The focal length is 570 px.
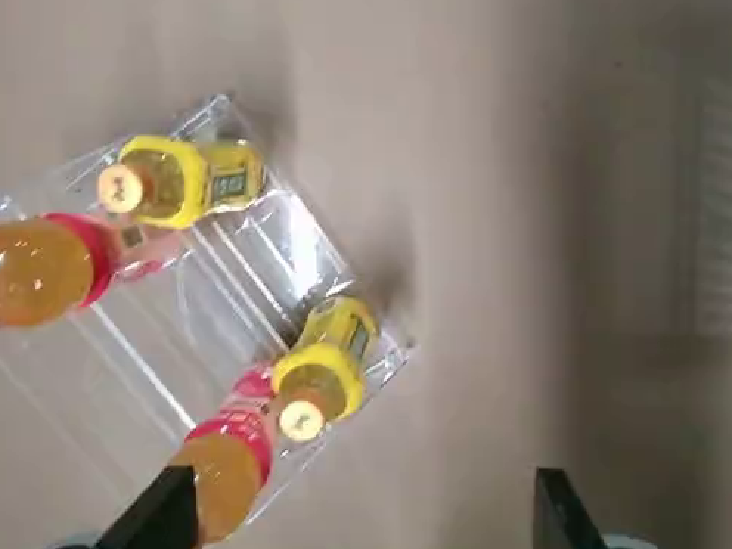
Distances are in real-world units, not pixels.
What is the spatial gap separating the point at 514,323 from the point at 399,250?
5.48 inches

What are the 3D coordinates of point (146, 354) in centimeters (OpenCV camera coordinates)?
(-23.3, 8.6, 62.1)

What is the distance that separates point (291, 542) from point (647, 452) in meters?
0.412

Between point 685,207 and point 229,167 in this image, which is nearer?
point 229,167

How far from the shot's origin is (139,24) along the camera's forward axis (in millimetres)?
550

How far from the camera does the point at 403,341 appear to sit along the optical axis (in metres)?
0.591

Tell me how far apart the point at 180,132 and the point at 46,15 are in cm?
16.3

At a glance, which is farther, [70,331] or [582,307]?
[70,331]

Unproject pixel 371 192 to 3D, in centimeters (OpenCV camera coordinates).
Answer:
(0.6, -7.9, 56.2)

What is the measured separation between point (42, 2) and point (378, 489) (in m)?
0.590

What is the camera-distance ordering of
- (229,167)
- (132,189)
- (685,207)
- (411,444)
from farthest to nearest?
1. (411,444)
2. (685,207)
3. (229,167)
4. (132,189)

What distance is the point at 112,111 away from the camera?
0.570 meters

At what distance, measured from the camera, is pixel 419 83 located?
53.5 centimetres

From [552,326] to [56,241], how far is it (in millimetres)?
440

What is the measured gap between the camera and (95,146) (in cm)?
58.0

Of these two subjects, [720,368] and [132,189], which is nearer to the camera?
[132,189]

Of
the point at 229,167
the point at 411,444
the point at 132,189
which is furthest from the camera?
the point at 411,444

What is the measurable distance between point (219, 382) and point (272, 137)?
26.3 cm

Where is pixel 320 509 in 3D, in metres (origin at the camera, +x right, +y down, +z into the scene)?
(-0.051, 0.268, 0.645)

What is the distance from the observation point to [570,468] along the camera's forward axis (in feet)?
1.977

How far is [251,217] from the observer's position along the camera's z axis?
22.68 inches

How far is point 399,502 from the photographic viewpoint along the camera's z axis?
24.90 inches

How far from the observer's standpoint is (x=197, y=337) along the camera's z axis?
2.004 feet
